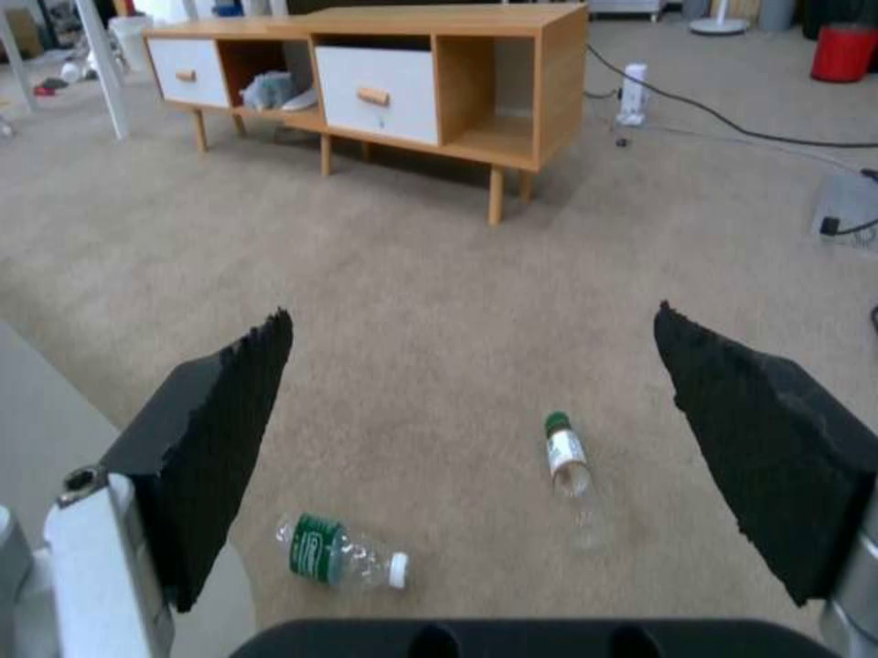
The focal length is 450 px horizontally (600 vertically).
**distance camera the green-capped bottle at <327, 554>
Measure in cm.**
About 56.0 centimetres

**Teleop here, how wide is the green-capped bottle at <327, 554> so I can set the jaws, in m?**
About 0.075 metres

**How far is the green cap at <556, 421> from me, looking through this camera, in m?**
About 0.681 metres

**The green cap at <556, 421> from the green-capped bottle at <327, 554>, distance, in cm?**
About 35.8 centimetres

